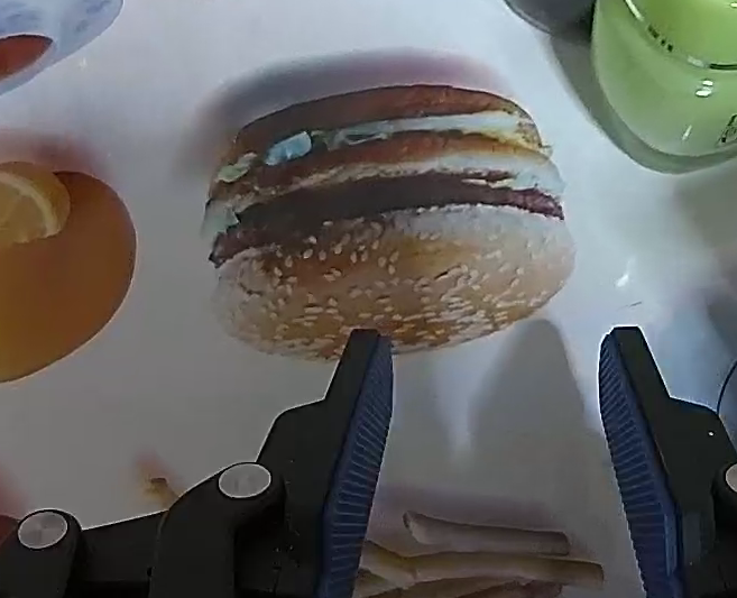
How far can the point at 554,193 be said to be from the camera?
6.87 inches

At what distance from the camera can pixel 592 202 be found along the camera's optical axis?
172mm

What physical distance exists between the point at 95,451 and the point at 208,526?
0.086 m

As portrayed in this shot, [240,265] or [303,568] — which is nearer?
[303,568]

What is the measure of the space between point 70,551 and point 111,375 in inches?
3.53

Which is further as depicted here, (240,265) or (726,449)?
(240,265)

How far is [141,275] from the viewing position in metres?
0.173

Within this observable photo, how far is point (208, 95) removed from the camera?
0.201 m

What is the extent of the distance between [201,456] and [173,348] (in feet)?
0.091

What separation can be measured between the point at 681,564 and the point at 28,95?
8.98 inches

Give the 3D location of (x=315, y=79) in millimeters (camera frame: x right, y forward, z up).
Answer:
(-17, 201, 65)

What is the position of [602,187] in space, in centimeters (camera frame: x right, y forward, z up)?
(6.2, 17.4, 2.9)

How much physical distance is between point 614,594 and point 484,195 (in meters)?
0.103

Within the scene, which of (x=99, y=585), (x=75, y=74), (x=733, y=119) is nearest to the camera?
(x=99, y=585)

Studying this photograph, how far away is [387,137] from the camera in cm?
18.8

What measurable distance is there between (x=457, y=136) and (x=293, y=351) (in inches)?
2.98

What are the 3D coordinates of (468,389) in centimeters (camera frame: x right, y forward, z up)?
(2.2, 15.2, -2.0)

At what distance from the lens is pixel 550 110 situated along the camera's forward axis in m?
0.188

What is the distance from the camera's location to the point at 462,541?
0.445ft

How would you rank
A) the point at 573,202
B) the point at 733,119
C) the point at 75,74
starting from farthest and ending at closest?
the point at 75,74, the point at 573,202, the point at 733,119

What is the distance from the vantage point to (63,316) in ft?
0.555

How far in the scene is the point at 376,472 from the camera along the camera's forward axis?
110 millimetres

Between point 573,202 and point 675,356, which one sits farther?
point 573,202
